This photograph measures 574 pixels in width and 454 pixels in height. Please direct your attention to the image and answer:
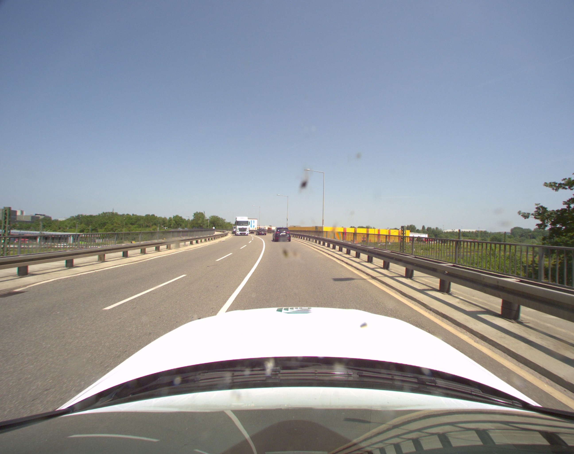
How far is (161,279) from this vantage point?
6341 mm

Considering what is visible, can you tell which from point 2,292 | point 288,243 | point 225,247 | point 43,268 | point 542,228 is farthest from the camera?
point 288,243

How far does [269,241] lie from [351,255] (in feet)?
43.5

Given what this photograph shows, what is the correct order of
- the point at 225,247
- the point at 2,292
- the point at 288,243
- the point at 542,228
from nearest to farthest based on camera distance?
1. the point at 2,292
2. the point at 542,228
3. the point at 225,247
4. the point at 288,243

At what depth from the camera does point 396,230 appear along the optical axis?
25210 mm

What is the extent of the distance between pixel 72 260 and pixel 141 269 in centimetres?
382

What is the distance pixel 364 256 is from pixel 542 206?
707cm

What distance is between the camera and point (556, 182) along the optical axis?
927 centimetres

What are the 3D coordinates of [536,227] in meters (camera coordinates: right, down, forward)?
(9.91, 0.06, 8.66)

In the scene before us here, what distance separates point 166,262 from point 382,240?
11.7 metres

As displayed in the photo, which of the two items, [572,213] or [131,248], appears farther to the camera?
[131,248]

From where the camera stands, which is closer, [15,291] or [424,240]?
[15,291]

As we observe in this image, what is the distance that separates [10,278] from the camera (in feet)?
20.0

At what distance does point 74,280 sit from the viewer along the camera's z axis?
21.0 feet

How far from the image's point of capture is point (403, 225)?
949 inches

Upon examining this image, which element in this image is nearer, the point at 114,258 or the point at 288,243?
the point at 114,258

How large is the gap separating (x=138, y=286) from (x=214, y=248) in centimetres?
1018

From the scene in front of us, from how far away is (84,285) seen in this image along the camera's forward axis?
582cm

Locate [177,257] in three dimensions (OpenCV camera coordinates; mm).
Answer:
(-5987, 1624, 11328)

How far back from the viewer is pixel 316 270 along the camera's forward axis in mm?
7351

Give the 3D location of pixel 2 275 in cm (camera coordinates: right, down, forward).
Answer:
(-852, 144, 635)

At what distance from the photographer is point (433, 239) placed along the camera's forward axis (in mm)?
8787

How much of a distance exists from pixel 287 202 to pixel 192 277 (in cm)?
4231
